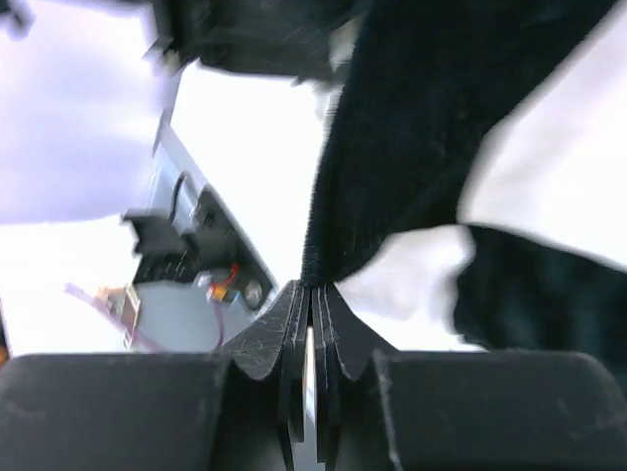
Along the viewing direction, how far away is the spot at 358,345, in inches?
3.2 inches

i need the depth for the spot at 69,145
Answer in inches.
25.4 inches

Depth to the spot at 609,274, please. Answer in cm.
24.0 centimetres

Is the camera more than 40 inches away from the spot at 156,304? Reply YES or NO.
NO

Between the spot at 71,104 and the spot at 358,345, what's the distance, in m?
0.680 metres

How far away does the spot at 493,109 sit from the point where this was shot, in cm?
27.8 centimetres

